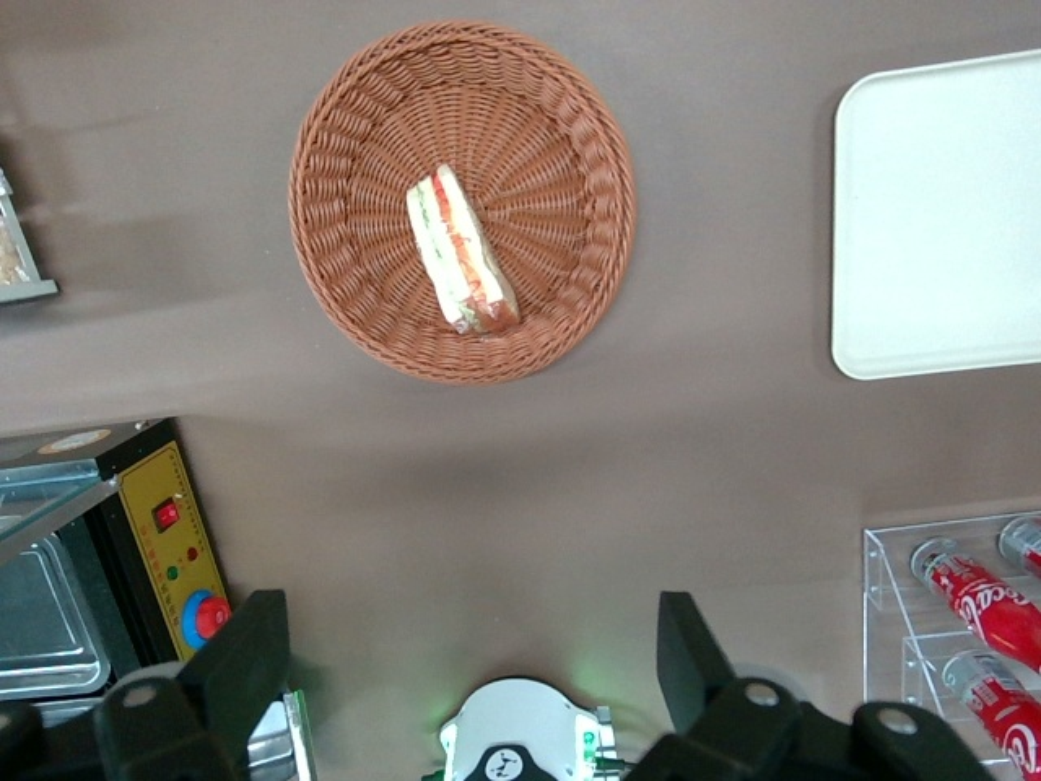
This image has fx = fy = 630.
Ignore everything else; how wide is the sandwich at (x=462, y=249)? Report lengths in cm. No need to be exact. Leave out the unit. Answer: 5
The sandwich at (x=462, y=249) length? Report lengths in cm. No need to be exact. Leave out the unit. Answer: 14
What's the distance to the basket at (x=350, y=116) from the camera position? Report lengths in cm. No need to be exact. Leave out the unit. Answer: 54
